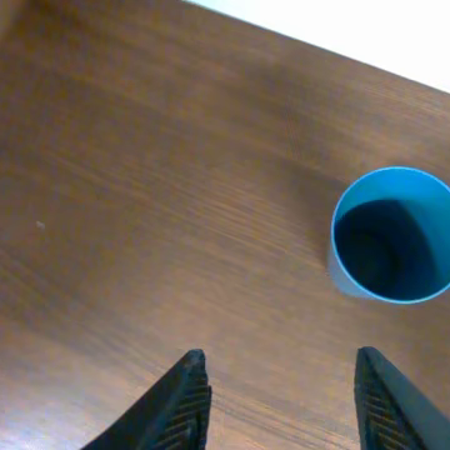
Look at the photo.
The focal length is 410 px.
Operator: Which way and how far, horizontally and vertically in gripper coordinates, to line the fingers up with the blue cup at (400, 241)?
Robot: Right: 4.4 in, then down: 4.6 in.
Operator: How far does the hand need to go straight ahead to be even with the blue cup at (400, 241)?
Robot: 10.9 in.
